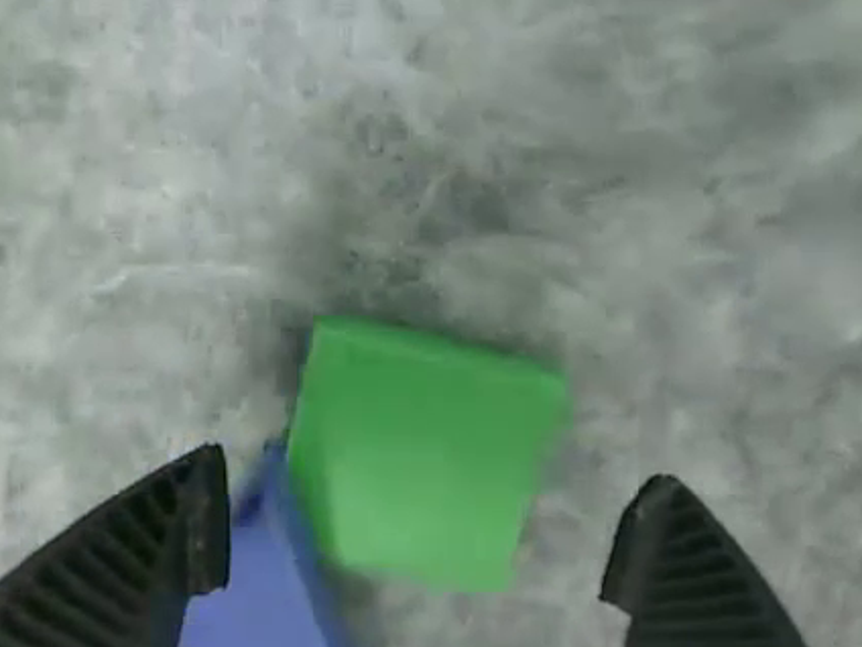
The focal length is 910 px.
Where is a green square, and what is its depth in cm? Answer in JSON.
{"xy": [423, 434], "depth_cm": 13.1}
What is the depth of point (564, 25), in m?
0.12
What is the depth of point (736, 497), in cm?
14.4
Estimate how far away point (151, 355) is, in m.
0.14
